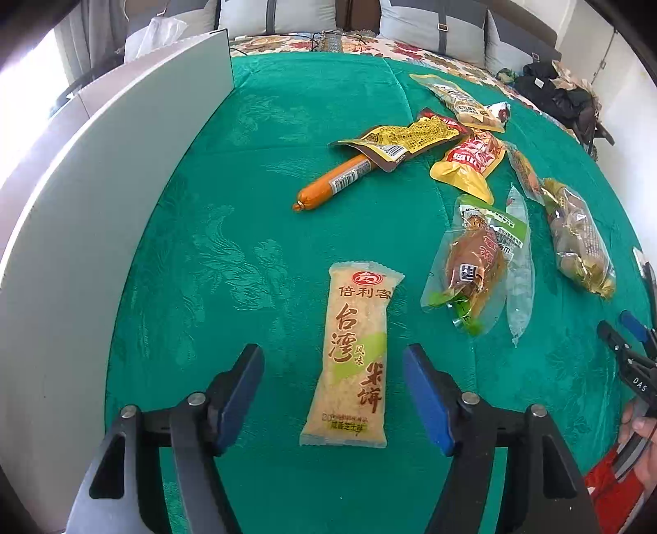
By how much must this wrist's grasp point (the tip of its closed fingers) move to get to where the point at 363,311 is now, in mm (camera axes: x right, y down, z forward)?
(17, -19, 1)

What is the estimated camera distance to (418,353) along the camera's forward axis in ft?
0.324

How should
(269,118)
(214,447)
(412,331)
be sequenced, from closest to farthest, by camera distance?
1. (214,447)
2. (412,331)
3. (269,118)

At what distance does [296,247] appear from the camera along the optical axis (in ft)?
0.513

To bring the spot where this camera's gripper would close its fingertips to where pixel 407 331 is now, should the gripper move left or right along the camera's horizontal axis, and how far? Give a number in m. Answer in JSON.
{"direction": "right", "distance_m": 0.043}

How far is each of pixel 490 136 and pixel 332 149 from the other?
185mm

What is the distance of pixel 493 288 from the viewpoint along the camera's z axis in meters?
0.136

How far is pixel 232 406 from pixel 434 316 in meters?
0.121

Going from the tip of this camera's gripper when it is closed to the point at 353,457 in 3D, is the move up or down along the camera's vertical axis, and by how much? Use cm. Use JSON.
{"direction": "down", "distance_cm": 5.6}

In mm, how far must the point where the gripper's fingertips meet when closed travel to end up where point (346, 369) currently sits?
16

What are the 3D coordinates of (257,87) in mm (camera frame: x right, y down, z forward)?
(-101, -263, 256)

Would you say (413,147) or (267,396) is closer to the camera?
(267,396)

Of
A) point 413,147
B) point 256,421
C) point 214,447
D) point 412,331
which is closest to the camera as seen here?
point 214,447

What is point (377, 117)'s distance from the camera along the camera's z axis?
23.0cm

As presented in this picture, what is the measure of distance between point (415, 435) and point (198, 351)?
5.10 inches

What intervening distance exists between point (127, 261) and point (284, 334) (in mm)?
127

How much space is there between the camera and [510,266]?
14.7cm

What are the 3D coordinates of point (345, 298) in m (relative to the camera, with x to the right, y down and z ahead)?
(0.007, 0.008, 0.136)

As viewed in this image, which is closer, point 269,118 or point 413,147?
point 413,147

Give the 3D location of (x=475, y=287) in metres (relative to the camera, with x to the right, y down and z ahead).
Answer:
(0.083, 0.003, 0.130)

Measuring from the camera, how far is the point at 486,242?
0.460 ft

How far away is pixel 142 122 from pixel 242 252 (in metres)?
0.129

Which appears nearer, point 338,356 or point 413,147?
point 338,356

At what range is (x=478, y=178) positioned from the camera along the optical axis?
0.585 ft

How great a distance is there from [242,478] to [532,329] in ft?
0.702

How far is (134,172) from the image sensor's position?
125 mm

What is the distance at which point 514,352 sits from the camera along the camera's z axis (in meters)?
0.135
